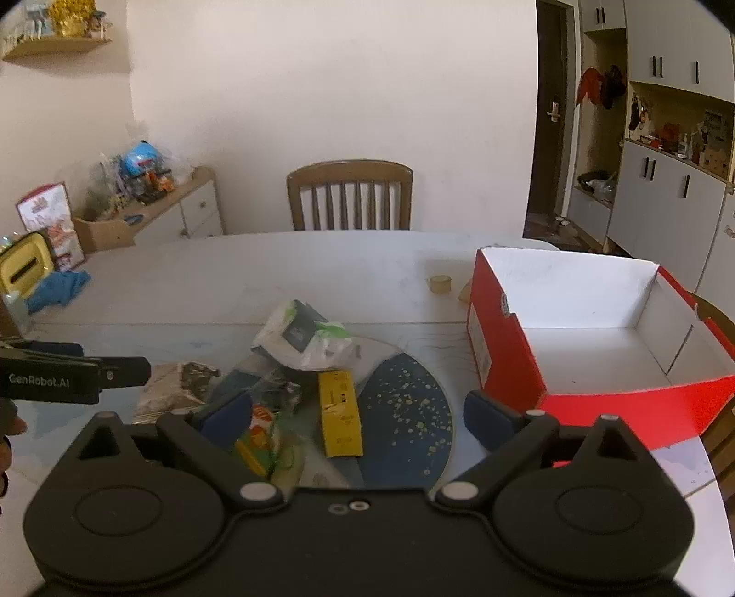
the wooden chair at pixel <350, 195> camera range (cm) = 125.7
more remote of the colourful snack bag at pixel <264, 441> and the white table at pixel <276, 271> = white table
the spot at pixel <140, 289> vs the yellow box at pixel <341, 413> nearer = yellow box at pixel <341, 413>
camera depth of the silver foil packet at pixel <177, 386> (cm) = 28.7
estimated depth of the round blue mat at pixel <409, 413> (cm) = 31.4
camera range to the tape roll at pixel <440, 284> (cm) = 47.7
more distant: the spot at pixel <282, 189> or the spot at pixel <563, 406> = spot at pixel <282, 189>
